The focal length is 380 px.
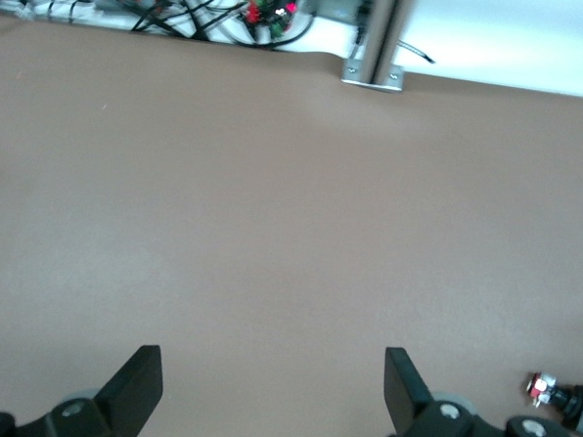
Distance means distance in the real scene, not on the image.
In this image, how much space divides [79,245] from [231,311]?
0.673 feet

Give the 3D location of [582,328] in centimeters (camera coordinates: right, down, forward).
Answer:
(33.7, 12.8, 42.8)

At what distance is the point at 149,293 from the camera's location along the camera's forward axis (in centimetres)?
44.7

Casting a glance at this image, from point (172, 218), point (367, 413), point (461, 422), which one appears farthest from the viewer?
point (172, 218)

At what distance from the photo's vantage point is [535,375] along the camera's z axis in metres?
0.412

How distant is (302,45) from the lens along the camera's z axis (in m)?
0.549

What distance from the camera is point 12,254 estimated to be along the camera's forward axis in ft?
1.516

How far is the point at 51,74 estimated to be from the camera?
53.9 centimetres

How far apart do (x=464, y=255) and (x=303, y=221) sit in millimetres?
200

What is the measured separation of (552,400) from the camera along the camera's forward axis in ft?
1.285

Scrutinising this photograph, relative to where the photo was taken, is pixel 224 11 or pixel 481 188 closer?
pixel 481 188

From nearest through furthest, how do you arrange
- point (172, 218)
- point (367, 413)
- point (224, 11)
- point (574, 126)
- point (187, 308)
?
1. point (367, 413)
2. point (187, 308)
3. point (172, 218)
4. point (574, 126)
5. point (224, 11)

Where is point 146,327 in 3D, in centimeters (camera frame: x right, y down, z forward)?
(-16.7, 12.5, 43.5)

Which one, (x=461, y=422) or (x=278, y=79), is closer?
(x=461, y=422)

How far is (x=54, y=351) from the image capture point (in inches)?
16.83

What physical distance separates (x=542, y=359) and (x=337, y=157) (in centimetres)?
33.6

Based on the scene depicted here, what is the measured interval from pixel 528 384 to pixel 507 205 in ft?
0.693

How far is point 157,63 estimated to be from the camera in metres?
0.542

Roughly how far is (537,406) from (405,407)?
1.303ft

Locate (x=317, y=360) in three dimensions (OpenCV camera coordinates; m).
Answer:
(0.029, 0.160, 0.423)

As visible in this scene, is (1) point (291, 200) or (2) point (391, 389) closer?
(2) point (391, 389)

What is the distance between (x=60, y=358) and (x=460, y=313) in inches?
18.15

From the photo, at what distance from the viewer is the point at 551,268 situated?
0.450m
